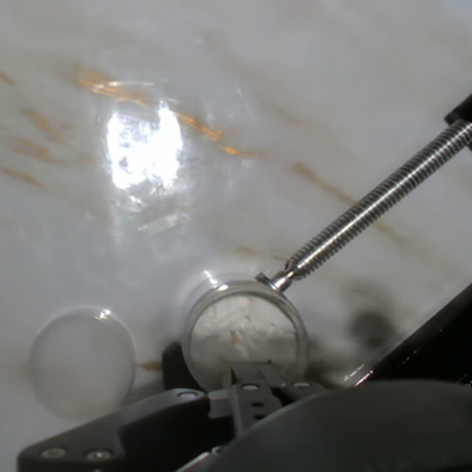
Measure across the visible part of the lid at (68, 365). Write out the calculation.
True size ≈ 6.7 cm
Endpoints: (29, 373), (133, 352)
Apparent size = √((133 − 29)² + (373 − 352)²) = 106 px
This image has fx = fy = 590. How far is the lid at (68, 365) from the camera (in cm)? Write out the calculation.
Depth = focal length × true size ÷ apparent size = 590 × 6.7 ÷ 106 = 37.3 cm
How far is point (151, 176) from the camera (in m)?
0.375
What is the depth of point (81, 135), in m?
0.376
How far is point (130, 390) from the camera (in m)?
0.375
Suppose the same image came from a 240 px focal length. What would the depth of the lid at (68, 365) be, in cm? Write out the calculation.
Depth = focal length × true size ÷ apparent size = 240 × 6.7 ÷ 106 = 15.2 cm
